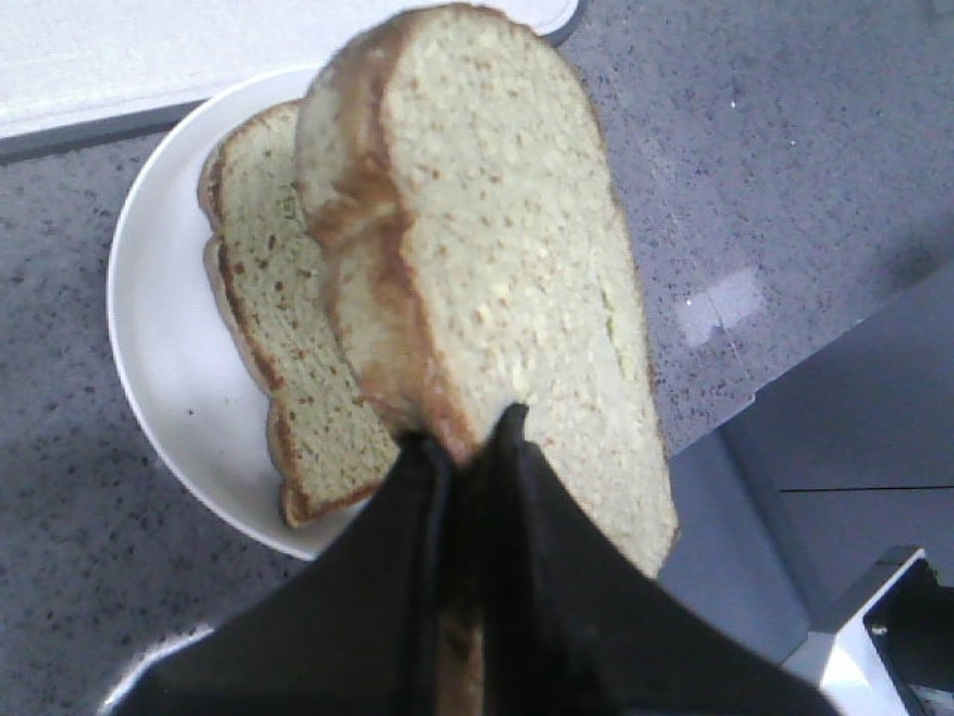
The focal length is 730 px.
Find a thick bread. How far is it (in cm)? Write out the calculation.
Pixel: (333, 448)
Endpoints: (235, 130), (343, 504)
Size in pixels = √((343 - 235)² + (504 - 130)²) = 389 px
True size ≈ 12.6 cm
Distance = focal length × true size / size in pixels = 730 × 12.6 / 389 = 23.6 cm
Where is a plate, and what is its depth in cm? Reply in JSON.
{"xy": [197, 402], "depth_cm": 24.1}
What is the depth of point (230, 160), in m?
0.235
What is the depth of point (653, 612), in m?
0.072
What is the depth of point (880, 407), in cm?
105.3
